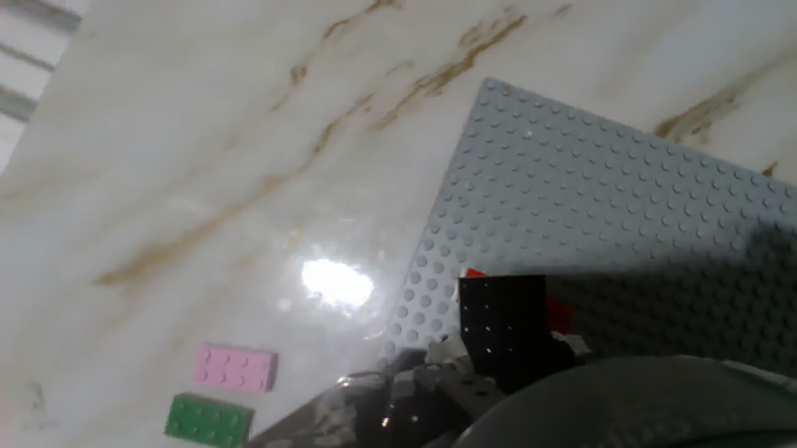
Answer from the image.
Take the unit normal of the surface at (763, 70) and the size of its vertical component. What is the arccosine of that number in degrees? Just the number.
0

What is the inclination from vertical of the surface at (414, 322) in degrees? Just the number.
89

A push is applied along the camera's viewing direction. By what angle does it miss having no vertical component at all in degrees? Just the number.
82

